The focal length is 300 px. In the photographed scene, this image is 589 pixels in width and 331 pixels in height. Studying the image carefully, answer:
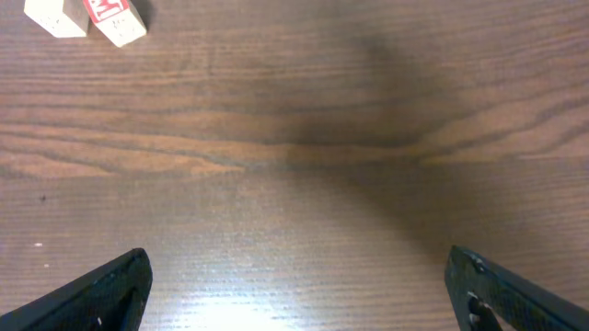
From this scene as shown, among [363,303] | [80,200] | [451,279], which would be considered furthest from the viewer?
[80,200]

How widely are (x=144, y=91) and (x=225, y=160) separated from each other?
94 mm

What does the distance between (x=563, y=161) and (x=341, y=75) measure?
187mm

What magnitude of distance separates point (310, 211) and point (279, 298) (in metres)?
0.067

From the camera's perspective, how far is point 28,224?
0.232 meters

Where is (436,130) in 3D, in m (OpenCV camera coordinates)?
(0.117, -0.028, 0.240)

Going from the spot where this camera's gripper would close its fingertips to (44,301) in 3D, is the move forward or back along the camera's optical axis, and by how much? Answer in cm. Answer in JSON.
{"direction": "back", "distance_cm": 3.2}

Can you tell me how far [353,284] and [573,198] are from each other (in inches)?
7.16

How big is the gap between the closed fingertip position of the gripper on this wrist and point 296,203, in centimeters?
13.6

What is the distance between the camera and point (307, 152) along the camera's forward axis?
0.239 metres

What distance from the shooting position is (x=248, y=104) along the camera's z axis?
24.8cm

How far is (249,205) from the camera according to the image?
0.231 m

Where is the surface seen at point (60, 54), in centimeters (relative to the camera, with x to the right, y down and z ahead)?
(-20.5, -9.7, 26.2)

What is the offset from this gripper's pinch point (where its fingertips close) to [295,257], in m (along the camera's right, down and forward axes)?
(0.003, 0.035, 0.128)

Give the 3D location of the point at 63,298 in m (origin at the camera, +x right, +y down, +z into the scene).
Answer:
(-0.049, 0.029, 0.064)

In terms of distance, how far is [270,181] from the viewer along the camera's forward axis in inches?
9.23

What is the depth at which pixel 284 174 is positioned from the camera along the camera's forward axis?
0.235 metres

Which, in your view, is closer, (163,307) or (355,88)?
(163,307)

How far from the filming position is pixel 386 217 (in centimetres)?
22.7

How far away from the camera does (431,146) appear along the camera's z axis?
23.7 centimetres

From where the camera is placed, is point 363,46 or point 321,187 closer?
point 321,187

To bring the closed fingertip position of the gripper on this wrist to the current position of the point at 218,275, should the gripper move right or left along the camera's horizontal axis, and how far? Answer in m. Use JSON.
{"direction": "left", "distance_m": 0.054}

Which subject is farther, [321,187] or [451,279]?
[321,187]

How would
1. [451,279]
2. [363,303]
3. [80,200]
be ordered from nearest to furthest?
[451,279] < [363,303] < [80,200]

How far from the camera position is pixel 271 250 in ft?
0.735

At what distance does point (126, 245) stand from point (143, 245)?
0.043 feet

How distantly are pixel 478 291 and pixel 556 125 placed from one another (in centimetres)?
23.7
